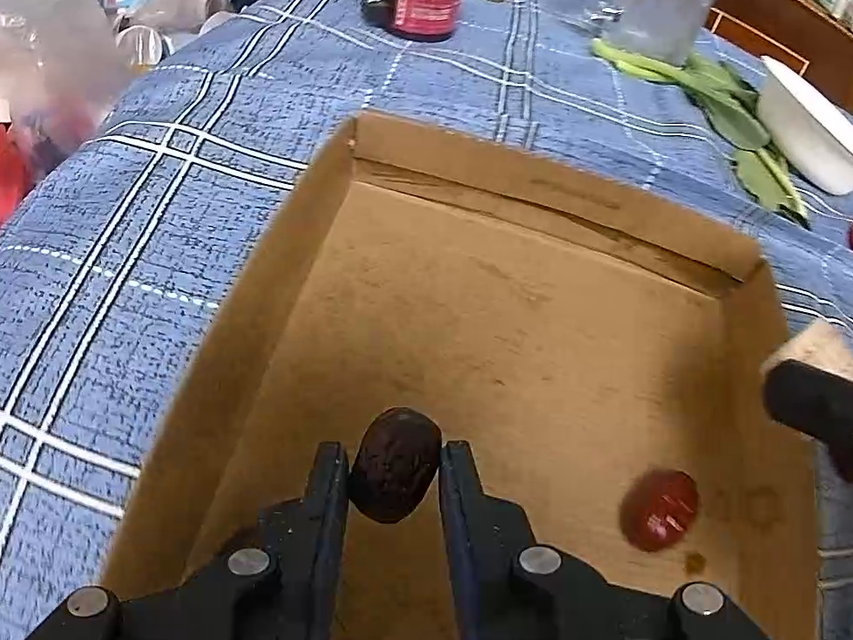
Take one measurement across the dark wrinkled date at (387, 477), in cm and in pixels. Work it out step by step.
Physical span ≈ 2.7 cm
Edges: (368, 519), (419, 413)
Apparent span = √((419 − 368)² + (519 − 413)²) = 118 px
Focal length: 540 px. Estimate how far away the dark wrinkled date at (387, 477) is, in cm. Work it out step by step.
Distance = focal length × physical span / apparent span = 540 × 2.7 / 118 = 12.4 cm
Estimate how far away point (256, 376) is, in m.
0.18
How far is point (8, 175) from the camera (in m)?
0.47
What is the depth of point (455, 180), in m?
0.23
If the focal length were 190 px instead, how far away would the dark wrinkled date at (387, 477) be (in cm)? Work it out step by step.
Distance = focal length × physical span / apparent span = 190 × 2.7 / 118 = 4.3 cm
